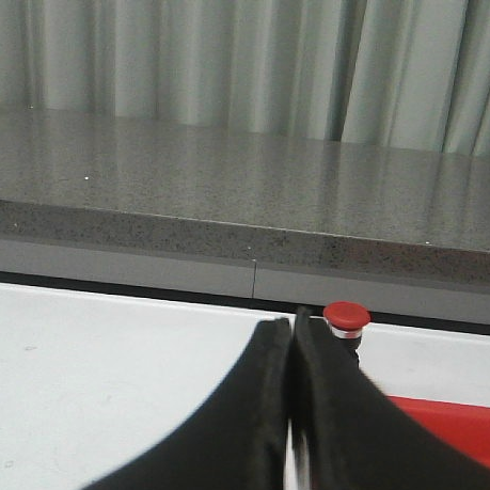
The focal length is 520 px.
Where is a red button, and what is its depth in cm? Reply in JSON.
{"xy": [345, 315], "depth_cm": 42.2}
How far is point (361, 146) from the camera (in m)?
1.081
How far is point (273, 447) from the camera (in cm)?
7.5
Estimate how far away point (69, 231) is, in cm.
55.4
